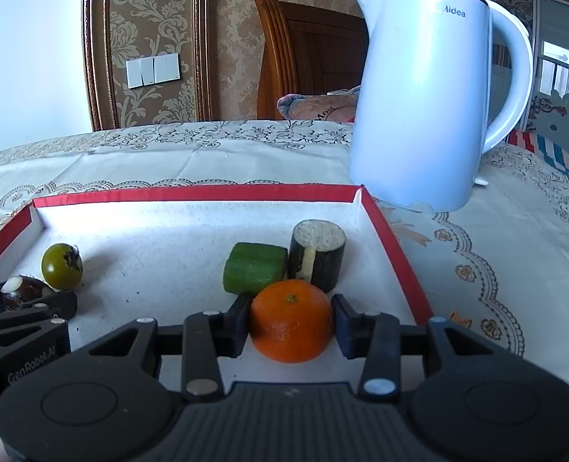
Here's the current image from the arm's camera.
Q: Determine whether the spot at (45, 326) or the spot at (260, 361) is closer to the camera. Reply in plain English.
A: Looks like the spot at (45, 326).
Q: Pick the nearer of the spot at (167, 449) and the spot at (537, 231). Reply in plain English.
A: Going with the spot at (167, 449).
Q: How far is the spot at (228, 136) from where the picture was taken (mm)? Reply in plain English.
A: 459 mm, roughly.
